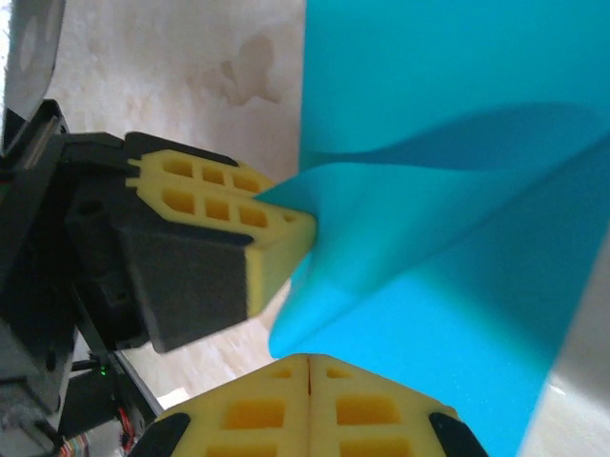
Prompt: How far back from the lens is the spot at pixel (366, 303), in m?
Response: 0.132 metres

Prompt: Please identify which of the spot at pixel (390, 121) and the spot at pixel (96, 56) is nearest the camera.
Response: the spot at pixel (390, 121)

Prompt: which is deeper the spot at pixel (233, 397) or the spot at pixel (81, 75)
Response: the spot at pixel (81, 75)

